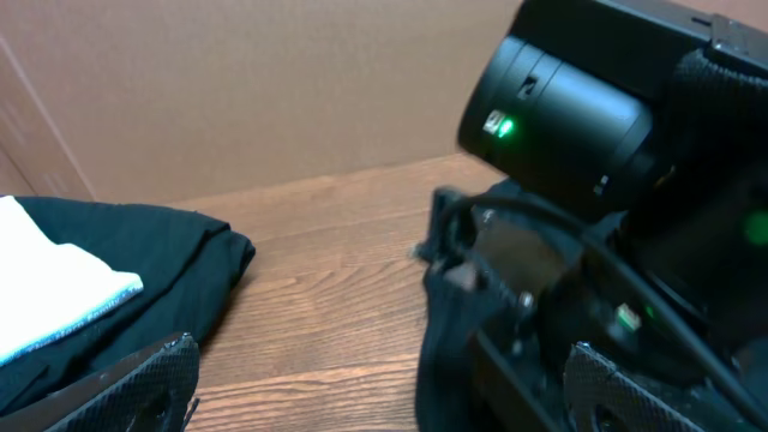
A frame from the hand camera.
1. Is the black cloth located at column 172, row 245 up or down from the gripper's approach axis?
Move the gripper down.
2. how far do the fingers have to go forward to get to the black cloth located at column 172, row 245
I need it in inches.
About 9.1 in along the axis.
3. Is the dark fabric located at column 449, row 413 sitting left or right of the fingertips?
Right, that's it.
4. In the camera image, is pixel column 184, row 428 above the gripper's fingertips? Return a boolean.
False.
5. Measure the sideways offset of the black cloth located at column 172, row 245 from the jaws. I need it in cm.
19.1 cm to the left, approximately.
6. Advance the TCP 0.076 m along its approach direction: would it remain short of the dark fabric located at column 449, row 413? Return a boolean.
True
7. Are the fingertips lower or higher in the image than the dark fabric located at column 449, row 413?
In the image, the fingertips appear higher than the dark fabric located at column 449, row 413.
